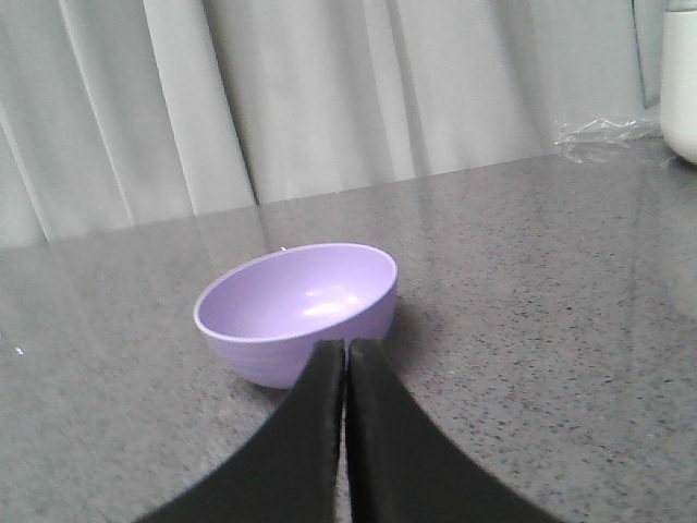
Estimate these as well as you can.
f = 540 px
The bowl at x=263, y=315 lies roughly 27.5cm from the fingertips.
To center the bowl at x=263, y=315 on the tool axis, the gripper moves 5.7cm left and 11.5cm down.
